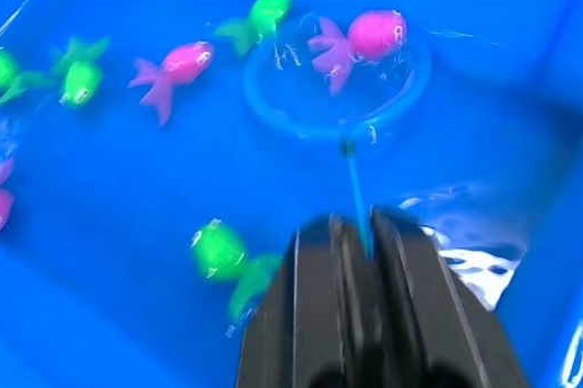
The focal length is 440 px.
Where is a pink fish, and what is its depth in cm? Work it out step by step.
Pixel: (365, 36)
Endpoints: (314, 66), (389, 11)
Size in the image = sqrt((389 - 314)^2 + (66 - 11)^2) = 93 px
Physical size: about 3.7 cm
Depth = focal length * physical size / size in the image = 440 * 3.7 / 93 = 17.5 cm
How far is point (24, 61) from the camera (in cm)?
23.1
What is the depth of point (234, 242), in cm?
16.0
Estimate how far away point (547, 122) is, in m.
0.16
